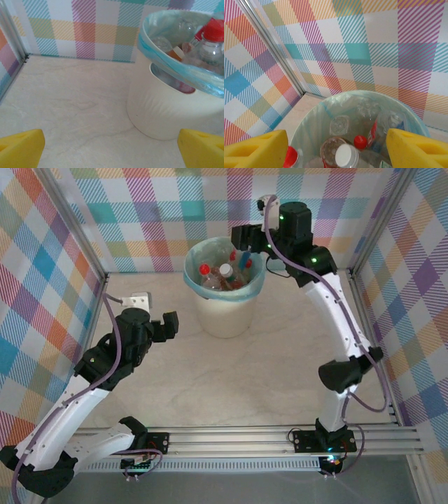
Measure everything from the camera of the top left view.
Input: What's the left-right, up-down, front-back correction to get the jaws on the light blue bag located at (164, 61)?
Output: 86 mm to the right, 10 mm up and 141 mm forward
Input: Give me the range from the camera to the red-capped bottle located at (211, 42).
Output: around 196 mm
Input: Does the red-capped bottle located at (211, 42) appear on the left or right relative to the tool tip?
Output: right
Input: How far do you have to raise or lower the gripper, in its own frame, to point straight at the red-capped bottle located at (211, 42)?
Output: 41 mm up
